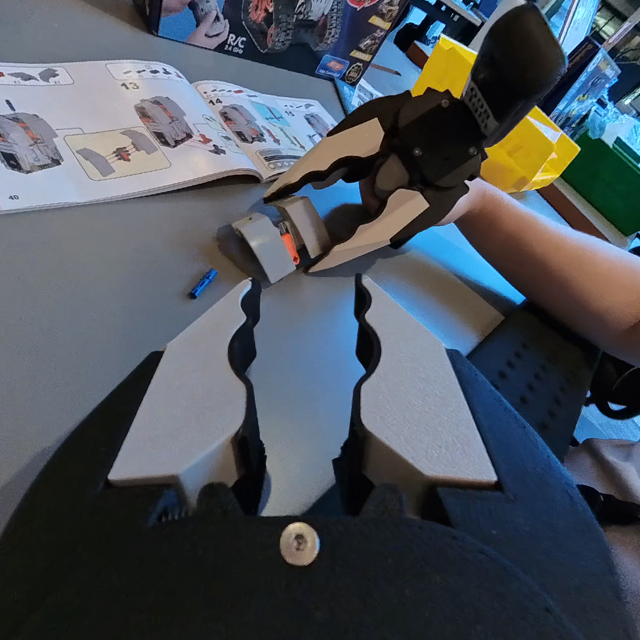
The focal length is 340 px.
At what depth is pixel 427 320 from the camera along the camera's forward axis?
0.994 feet

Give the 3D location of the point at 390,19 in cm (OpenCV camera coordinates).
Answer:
(9.4, -41.0, 44.8)

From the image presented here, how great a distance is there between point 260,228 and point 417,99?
15.3 cm

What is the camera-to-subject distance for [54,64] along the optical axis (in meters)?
0.225

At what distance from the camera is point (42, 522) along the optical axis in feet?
0.184

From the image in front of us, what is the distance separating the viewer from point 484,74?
19.8cm

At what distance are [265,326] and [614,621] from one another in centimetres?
18.4

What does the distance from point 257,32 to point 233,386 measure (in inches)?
17.62

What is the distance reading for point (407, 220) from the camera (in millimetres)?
250

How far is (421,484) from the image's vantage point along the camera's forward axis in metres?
0.064

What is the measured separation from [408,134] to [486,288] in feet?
0.719

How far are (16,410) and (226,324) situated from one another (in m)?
0.103

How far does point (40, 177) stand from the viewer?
0.598ft

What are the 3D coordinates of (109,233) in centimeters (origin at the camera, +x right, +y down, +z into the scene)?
(-12.3, -5.0, 19.0)

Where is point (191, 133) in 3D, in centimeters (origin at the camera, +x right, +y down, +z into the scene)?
(-9.8, -14.1, 24.6)

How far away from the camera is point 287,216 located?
237mm

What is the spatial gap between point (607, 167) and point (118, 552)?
1.111 m

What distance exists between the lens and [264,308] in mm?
219
